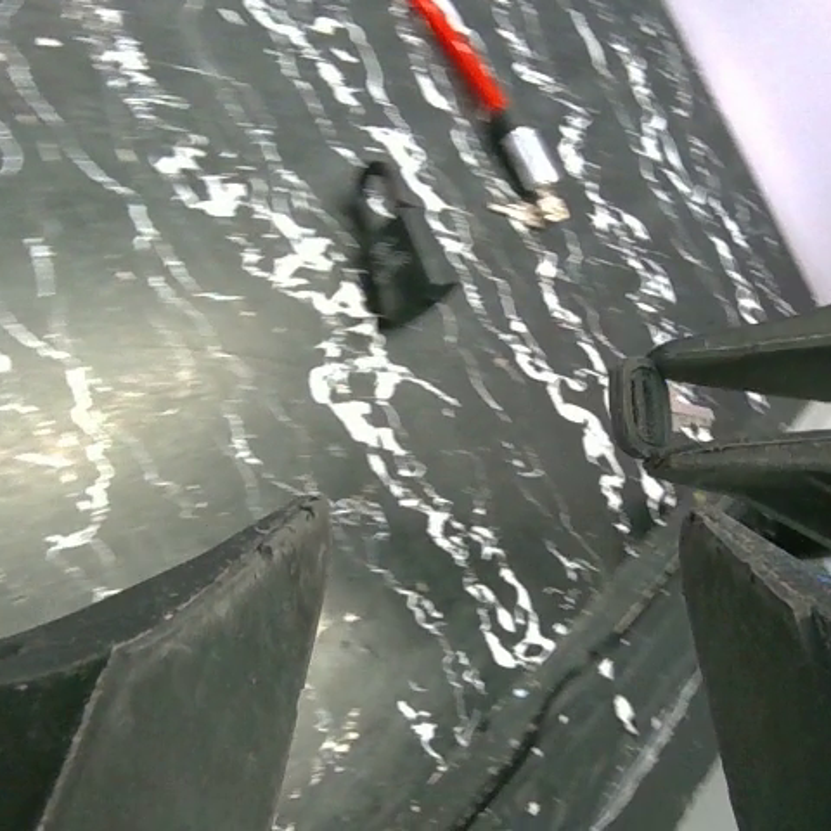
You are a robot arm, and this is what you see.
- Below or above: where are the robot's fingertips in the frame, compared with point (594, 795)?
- The robot's fingertips appear above point (594, 795) in the frame.
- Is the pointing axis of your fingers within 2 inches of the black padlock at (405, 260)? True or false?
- False.
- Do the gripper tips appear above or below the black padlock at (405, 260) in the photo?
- The gripper tips appear below the black padlock at (405, 260) in the photo.
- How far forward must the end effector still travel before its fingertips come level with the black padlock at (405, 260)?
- 0.245 meters in the pointing direction.
